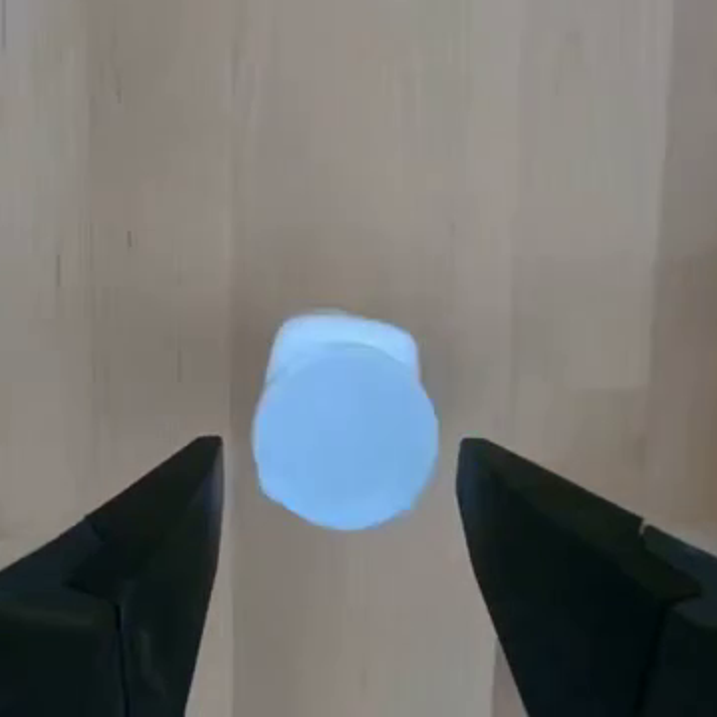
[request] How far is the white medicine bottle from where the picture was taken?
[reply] ~13.4 centimetres
